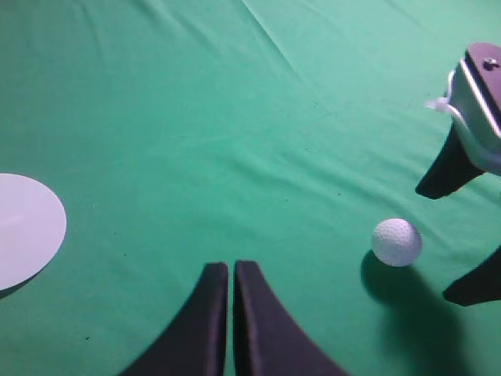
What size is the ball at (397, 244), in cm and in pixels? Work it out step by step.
Physical size ≈ 3.9 cm
Edges: (397, 218), (397, 266)
Size in the image = 266 - 218 = 48 px
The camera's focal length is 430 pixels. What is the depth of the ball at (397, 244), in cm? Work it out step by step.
Depth = focal length * physical size / size in the image = 430 * 3.9 / 48 = 34.9 cm
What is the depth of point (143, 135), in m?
0.457
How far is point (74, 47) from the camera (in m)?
0.551
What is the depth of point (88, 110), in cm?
47.7
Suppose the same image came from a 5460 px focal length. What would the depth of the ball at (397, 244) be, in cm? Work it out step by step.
Depth = focal length * physical size / size in the image = 5460 * 3.9 / 48 = 443.6 cm
